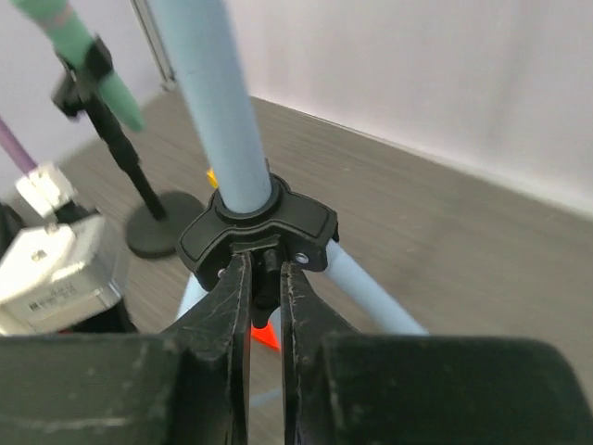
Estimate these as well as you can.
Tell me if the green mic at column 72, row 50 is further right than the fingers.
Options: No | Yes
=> No
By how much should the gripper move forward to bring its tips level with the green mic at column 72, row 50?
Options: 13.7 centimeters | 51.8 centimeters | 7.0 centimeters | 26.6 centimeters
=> 26.6 centimeters
